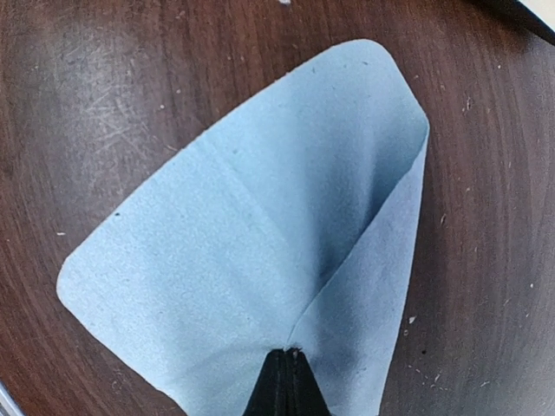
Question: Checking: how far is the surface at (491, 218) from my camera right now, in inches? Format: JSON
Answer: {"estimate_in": 4.0}

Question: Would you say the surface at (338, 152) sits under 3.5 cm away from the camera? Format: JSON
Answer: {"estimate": false}

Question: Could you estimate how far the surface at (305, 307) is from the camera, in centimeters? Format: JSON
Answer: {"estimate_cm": 9.1}

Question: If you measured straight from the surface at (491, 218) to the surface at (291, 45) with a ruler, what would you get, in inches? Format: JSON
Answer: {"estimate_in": 4.1}

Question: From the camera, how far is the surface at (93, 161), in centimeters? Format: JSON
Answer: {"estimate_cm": 7.1}

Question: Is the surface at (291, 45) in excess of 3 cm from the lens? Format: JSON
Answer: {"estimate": true}

